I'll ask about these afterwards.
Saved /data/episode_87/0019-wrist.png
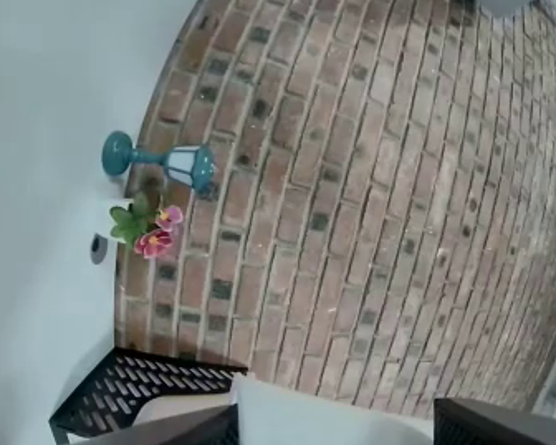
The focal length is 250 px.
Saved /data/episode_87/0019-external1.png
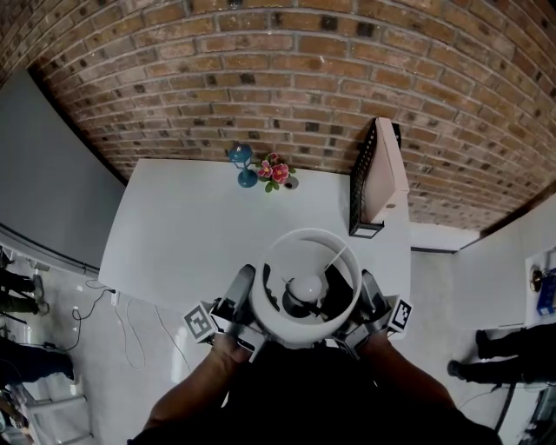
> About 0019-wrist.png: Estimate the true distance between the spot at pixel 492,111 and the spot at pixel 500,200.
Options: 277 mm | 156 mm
277 mm
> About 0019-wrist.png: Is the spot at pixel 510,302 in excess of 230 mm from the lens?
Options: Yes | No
Yes
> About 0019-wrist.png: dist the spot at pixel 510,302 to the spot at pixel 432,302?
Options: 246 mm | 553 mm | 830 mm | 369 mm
369 mm
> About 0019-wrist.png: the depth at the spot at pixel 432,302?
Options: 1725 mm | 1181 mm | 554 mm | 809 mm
554 mm
